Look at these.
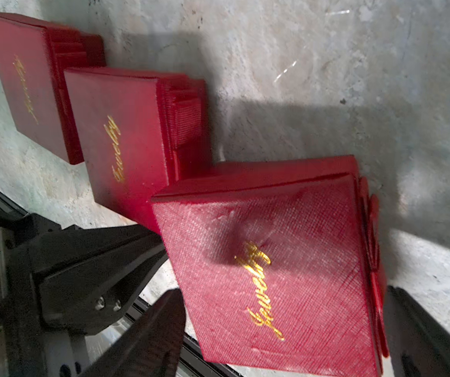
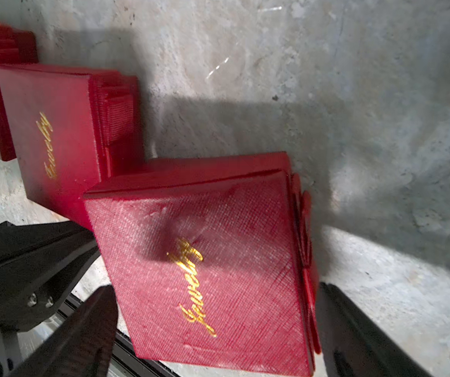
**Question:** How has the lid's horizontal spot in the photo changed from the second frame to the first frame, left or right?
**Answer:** Right

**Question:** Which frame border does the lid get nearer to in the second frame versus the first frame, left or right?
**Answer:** Left

